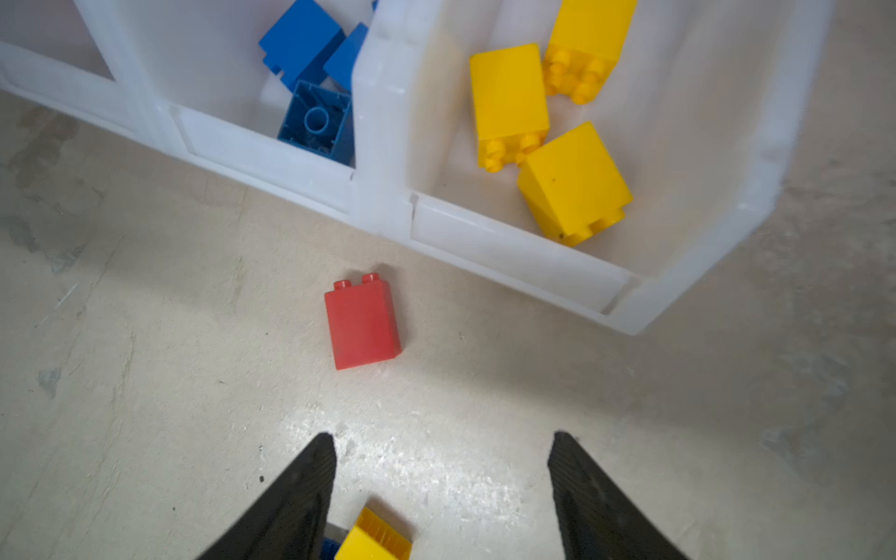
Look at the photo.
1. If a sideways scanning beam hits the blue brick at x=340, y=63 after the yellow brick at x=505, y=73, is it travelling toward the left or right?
left
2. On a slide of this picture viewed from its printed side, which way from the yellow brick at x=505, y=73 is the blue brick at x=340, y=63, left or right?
left
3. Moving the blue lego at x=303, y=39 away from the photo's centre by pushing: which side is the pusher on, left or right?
right
